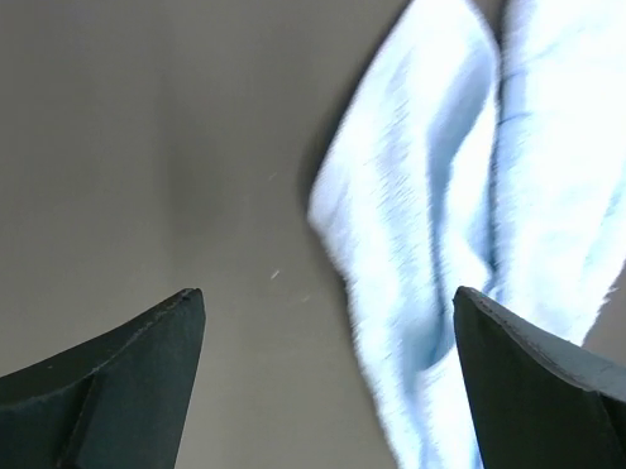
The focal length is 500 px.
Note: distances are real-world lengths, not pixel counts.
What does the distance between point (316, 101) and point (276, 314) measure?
9.9 cm

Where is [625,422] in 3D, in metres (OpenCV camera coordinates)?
(0.040, 0.024, 0.061)

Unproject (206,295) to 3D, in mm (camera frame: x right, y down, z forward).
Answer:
(-46, 27, 217)

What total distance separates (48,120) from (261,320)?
12.0 cm

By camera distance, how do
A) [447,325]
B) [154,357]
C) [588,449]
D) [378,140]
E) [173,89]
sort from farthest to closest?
[447,325] → [378,140] → [173,89] → [154,357] → [588,449]

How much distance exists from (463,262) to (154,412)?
18.4 cm

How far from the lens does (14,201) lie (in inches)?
7.02

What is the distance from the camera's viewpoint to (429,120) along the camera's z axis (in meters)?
0.236

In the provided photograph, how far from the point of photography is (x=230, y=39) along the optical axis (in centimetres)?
19.8

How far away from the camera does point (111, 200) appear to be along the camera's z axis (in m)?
0.192

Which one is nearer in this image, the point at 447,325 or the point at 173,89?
the point at 173,89

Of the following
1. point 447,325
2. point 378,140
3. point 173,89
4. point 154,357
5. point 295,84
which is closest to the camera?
point 154,357

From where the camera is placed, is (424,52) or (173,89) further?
(424,52)

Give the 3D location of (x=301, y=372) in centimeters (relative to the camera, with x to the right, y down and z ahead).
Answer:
(-0.6, 6.9, 24.7)

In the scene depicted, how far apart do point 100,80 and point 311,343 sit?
0.149 meters

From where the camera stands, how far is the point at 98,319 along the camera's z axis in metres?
0.199

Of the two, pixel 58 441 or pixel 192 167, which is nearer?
pixel 58 441

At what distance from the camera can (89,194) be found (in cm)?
18.8

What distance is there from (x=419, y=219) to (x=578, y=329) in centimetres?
15.0

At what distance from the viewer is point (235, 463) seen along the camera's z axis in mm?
242

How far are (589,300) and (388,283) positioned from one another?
143mm

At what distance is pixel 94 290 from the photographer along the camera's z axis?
19.6 centimetres

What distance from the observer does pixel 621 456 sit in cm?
6.2
